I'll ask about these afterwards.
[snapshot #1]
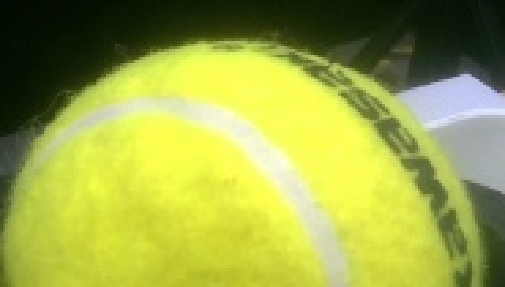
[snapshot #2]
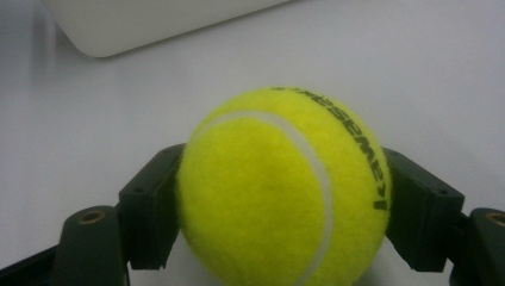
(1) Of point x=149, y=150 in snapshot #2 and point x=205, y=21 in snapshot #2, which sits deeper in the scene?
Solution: Point x=205, y=21 in snapshot #2.
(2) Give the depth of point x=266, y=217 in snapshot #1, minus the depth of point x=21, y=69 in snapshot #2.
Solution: -12.6 cm.
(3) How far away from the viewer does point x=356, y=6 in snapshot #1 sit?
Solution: 119.4 cm.
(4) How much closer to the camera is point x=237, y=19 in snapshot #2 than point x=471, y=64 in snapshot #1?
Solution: 119.3 cm.
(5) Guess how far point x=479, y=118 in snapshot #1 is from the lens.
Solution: 19.2 cm.
